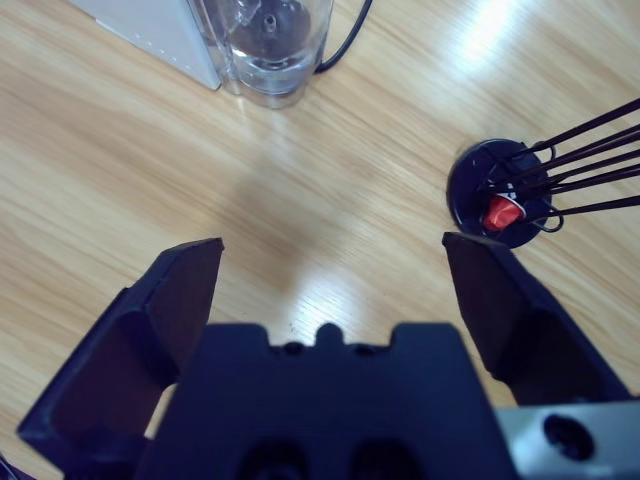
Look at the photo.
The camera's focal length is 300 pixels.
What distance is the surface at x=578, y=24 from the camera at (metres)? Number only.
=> 0.319
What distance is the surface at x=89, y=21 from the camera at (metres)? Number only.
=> 0.255
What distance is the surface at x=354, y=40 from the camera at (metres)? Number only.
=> 0.286
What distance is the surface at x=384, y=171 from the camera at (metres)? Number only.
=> 0.290
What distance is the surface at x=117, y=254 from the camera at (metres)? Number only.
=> 0.259
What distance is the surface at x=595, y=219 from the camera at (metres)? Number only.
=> 0.321
